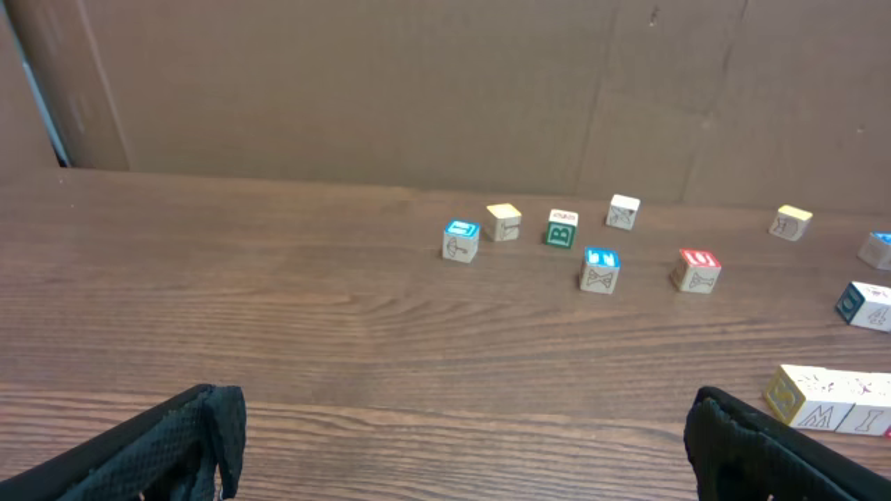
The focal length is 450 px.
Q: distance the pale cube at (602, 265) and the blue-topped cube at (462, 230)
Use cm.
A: 13.5
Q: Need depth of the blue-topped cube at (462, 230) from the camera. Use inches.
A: 17.6
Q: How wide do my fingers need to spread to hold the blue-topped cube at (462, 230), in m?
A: 0.033
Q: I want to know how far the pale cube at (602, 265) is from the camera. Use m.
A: 0.408
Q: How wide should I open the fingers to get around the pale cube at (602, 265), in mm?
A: 32
